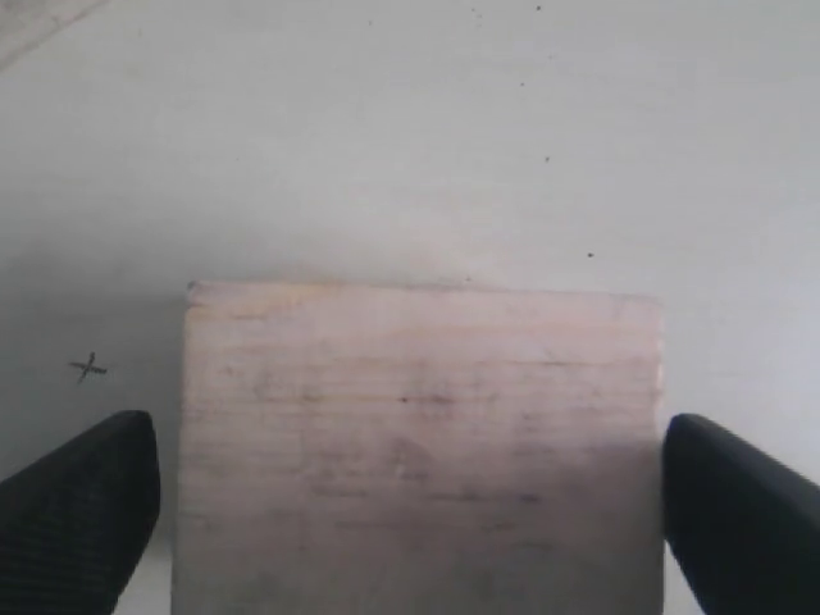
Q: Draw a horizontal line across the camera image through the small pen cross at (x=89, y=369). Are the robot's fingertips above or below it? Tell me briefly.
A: In the camera image, the robot's fingertips are below the small pen cross at (x=89, y=369).
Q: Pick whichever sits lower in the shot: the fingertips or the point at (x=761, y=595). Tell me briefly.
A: The point at (x=761, y=595) is lower in the shot.
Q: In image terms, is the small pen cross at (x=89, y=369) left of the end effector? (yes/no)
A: Yes.
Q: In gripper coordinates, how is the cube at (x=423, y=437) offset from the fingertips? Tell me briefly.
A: The fingertips need to go 0.1 centimetres to the right, 1.3 centimetres up and 1.1 centimetres back.
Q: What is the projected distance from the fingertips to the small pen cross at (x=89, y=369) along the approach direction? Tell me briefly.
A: 5.8 centimetres from the fingertips.
